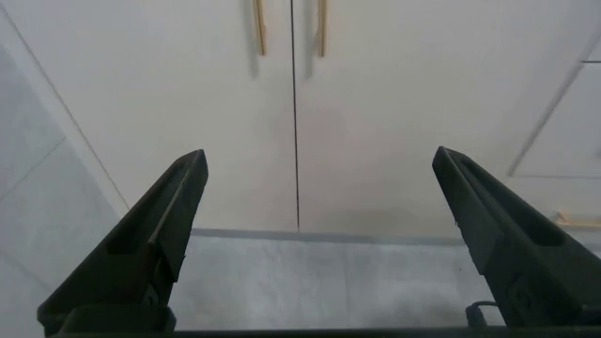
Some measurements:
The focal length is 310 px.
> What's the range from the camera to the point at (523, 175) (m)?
0.594 metres or so.
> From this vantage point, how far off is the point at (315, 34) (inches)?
Somewhere near 16.2 inches.
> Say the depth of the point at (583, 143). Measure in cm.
The depth is 53.5 centimetres.
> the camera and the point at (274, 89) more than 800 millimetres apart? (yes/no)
no
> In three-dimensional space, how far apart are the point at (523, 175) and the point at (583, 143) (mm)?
I get 105 millimetres.
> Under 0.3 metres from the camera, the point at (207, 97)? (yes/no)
no
